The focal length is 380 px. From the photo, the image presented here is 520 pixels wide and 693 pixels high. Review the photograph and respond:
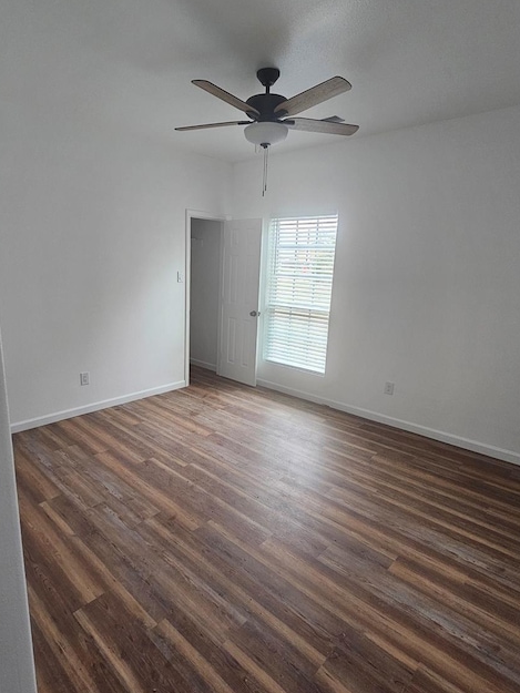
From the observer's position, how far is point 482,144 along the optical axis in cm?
310

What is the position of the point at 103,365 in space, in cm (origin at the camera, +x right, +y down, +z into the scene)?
(-166, 19, 384)

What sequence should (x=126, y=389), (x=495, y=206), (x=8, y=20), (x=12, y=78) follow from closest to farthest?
1. (x=8, y=20)
2. (x=12, y=78)
3. (x=495, y=206)
4. (x=126, y=389)

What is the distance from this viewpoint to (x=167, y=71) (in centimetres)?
235

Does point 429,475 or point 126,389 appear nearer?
point 429,475

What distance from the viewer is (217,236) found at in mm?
5048

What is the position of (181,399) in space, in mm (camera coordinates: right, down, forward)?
(-926, 605, 4287)

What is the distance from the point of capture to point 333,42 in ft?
6.84

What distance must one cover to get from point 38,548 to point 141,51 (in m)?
2.89

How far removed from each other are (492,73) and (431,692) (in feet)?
10.7

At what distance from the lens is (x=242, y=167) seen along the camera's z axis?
181 inches

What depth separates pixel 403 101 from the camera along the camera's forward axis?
285 centimetres

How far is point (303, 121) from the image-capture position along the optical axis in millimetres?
2326

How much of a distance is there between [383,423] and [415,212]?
2035mm

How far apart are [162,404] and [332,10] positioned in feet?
11.6

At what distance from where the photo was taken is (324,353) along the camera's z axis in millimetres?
4305

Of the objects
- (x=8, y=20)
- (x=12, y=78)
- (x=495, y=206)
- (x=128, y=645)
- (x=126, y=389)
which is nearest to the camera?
(x=128, y=645)

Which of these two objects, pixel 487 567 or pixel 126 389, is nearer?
pixel 487 567

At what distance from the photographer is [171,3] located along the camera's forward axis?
1735 mm

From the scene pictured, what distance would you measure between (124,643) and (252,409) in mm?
2659

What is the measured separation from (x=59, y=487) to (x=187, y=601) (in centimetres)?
131

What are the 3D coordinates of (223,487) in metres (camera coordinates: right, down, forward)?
(-0.27, 0.99, 2.66)

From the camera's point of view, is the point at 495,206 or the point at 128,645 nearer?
the point at 128,645
